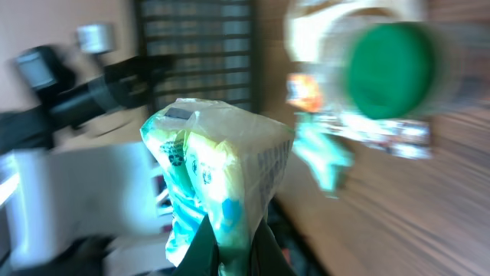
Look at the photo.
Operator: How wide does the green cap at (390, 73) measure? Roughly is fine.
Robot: 6 cm.
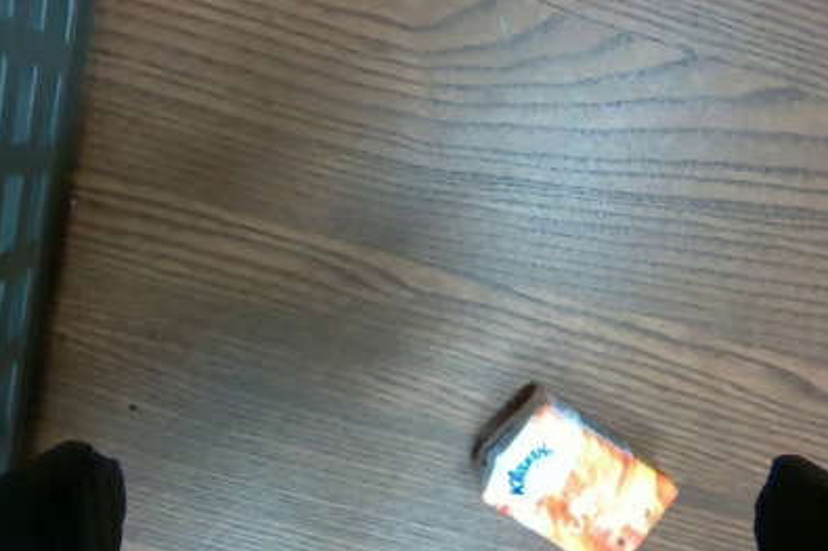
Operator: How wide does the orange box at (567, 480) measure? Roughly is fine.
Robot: 5 cm.
